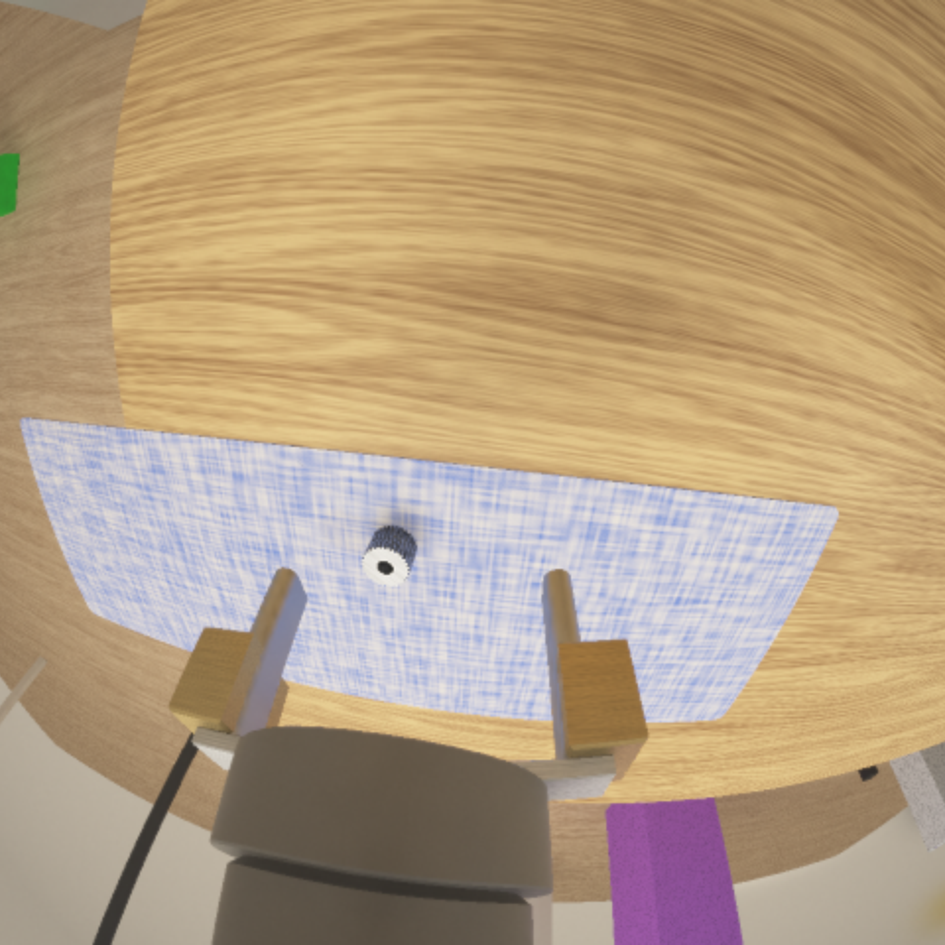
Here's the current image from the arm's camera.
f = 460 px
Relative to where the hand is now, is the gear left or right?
Left.
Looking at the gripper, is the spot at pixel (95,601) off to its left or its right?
Left.
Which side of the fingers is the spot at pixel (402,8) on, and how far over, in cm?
1.4 centimeters left.
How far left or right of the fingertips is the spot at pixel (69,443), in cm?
29.1 centimeters left.
